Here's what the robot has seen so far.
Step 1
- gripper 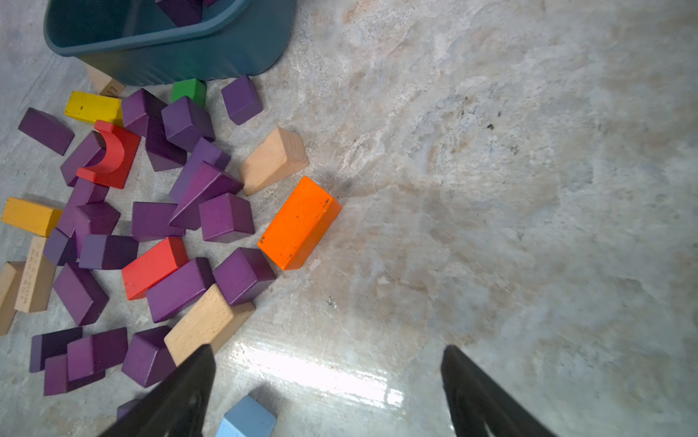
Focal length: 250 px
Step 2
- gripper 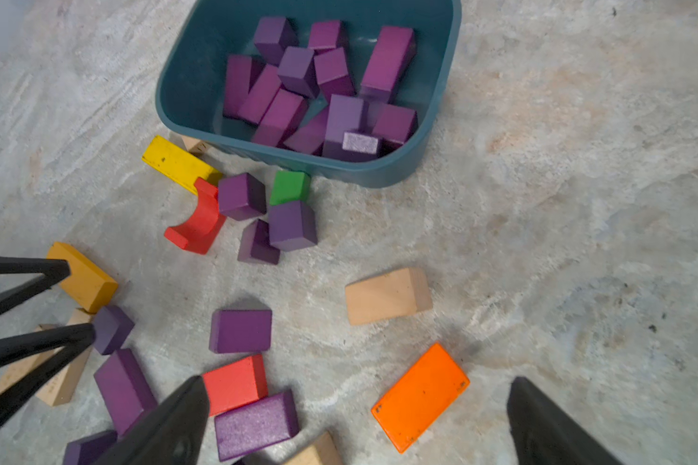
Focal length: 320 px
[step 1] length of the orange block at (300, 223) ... 7 cm.
